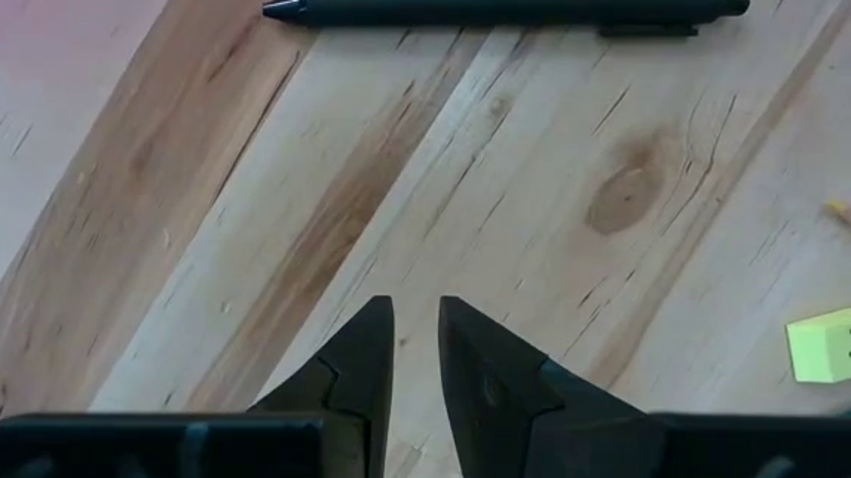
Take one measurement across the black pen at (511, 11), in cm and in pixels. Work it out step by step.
Physical size ≈ 14.7 cm
Opposite edges: (262, 11), (746, 11)
Apparent size = 746 - 262 = 484 px
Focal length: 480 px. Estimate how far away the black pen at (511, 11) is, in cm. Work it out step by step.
Depth = focal length × physical size / apparent size = 480 × 14.7 / 484 = 14.6 cm
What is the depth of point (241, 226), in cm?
15.3
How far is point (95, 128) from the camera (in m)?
0.149
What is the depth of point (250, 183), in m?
0.152
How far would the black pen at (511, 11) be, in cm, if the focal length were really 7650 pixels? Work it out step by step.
Depth = focal length × physical size / apparent size = 7650 × 14.7 / 484 = 232.3 cm
